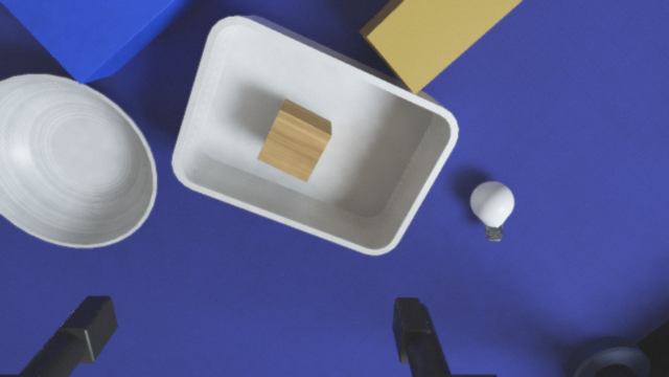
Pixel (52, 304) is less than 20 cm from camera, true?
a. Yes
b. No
b.
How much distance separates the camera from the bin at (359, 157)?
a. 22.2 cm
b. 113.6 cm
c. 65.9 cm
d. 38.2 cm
d.
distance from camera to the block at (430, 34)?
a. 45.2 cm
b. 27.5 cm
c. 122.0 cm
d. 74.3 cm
b.
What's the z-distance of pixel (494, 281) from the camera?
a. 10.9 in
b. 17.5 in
b.
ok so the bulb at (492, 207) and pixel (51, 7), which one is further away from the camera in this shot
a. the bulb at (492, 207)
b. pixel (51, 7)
a.
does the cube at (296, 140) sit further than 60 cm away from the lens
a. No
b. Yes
a.
